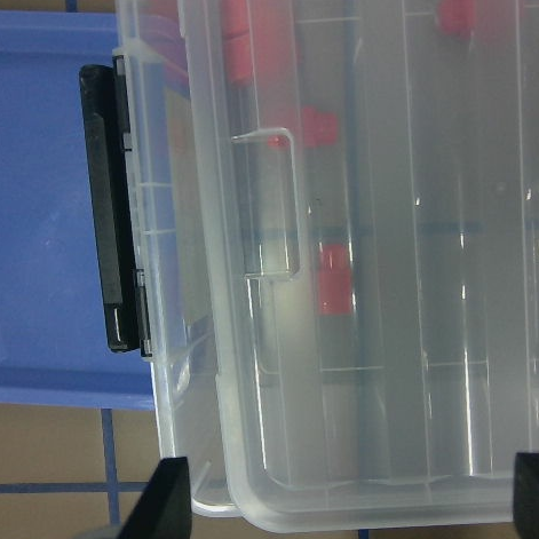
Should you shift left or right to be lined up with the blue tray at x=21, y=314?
Left

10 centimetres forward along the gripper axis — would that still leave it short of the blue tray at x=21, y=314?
Yep

